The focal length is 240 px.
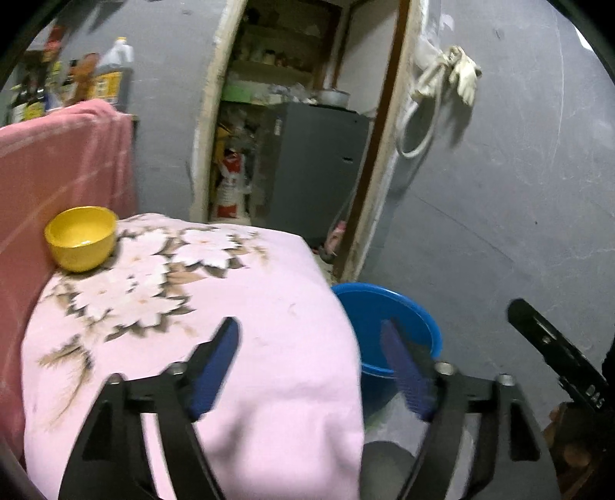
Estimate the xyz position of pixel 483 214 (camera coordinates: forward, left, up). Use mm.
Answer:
(610, -575, 145)

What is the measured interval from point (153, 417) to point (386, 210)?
1054 mm

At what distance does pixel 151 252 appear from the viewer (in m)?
0.319

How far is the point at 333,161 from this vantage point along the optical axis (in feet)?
3.933

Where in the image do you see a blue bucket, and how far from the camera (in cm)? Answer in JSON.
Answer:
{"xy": [419, 327], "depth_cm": 46.6}

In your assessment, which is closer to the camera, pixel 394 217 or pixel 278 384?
pixel 278 384

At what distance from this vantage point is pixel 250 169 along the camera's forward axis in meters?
1.616

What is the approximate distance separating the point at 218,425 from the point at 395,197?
1029mm

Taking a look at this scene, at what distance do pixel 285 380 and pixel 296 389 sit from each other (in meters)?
0.014

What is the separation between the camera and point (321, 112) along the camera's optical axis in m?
1.019

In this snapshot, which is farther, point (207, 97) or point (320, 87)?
point (320, 87)

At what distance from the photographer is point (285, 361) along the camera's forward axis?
230 millimetres

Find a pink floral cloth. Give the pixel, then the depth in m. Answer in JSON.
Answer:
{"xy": [269, 308], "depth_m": 0.286}

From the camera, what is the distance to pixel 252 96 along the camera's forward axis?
1559mm

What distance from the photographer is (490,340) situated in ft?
1.879

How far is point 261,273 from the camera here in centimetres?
33.7

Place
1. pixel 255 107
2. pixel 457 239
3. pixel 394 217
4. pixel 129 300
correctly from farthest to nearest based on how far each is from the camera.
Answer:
pixel 255 107 > pixel 394 217 > pixel 457 239 > pixel 129 300

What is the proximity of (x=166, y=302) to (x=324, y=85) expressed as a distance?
2042mm

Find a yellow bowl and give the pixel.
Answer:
(81, 239)

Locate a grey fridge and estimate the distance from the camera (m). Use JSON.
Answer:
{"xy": [315, 169], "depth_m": 1.186}

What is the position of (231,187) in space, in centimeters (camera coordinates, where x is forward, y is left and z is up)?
(157.0, 55.4, 51.1)

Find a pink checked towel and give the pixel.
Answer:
[62,162]
